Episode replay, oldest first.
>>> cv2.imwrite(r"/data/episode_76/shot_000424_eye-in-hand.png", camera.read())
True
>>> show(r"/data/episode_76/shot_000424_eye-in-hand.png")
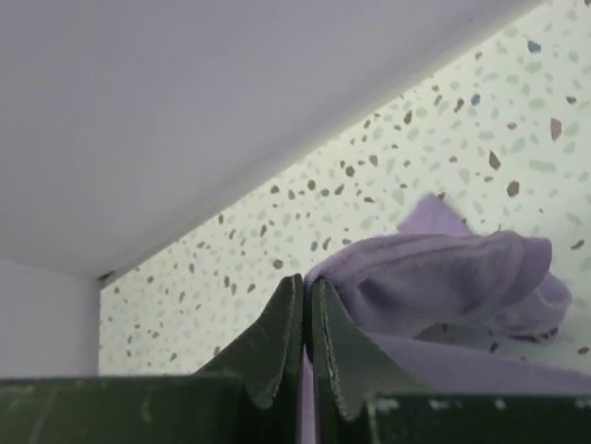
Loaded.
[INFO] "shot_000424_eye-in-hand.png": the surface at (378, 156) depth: 71 cm
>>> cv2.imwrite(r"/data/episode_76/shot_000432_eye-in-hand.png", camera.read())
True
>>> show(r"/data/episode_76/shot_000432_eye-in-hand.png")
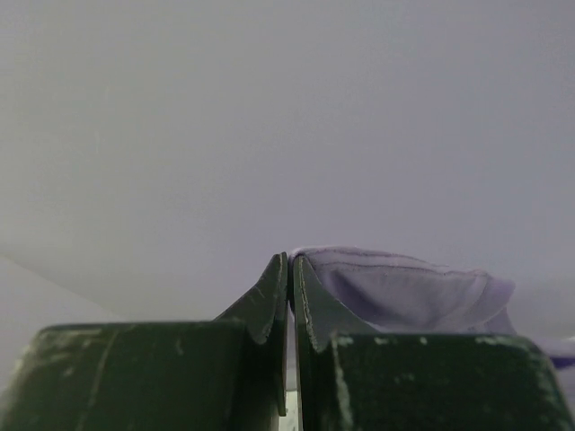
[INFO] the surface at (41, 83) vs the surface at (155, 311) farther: the surface at (155, 311)
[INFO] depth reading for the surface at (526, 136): 32 cm
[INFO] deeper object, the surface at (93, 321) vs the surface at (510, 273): the surface at (93, 321)
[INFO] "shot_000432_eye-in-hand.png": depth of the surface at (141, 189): 51 cm
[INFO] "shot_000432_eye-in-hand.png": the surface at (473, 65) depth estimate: 29 cm
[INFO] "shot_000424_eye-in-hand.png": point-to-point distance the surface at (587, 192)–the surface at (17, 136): 73 cm
